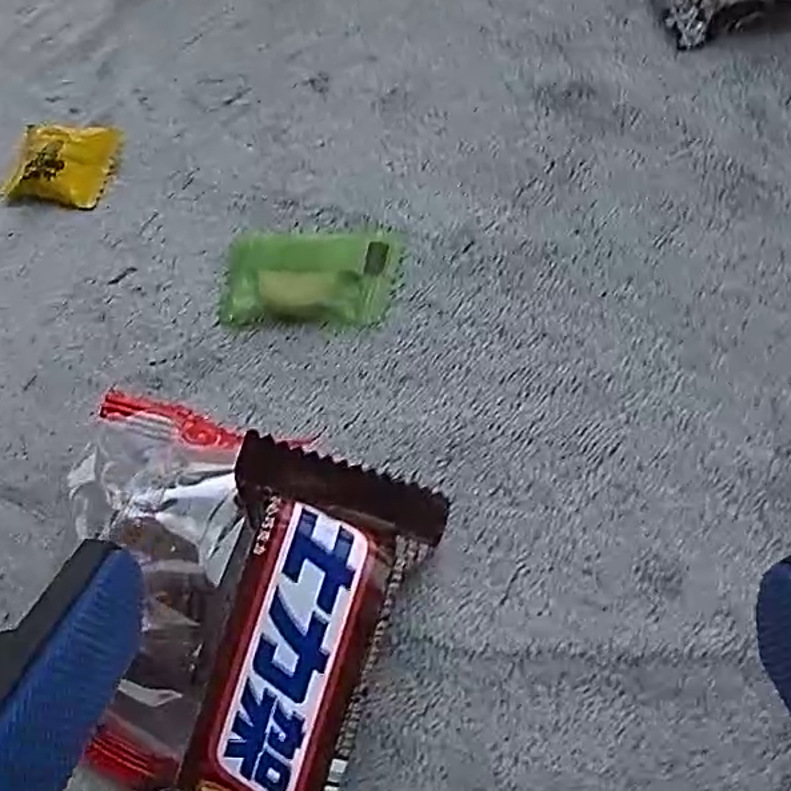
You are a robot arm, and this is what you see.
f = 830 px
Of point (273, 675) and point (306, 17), point (273, 675) is higher.
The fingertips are 2 centimetres off the tabletop.
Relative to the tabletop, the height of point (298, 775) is 2 centimetres.
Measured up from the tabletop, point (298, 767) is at 2 centimetres.
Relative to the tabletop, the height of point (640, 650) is 0 centimetres.
